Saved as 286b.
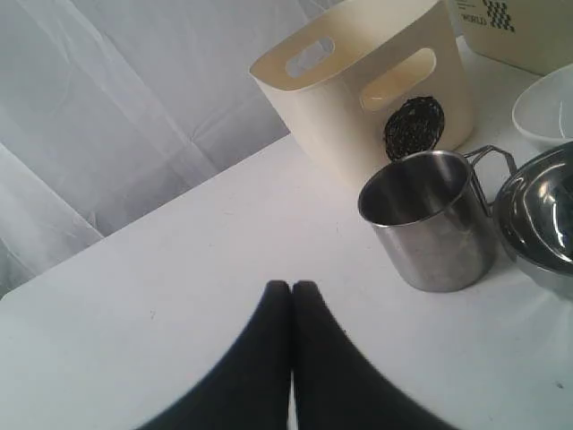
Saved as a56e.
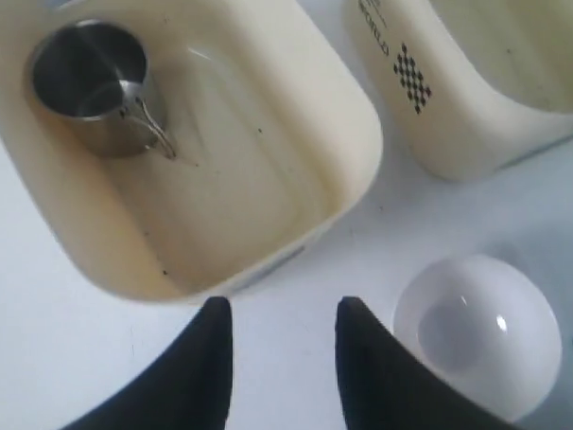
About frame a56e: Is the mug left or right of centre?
left
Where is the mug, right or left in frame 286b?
right
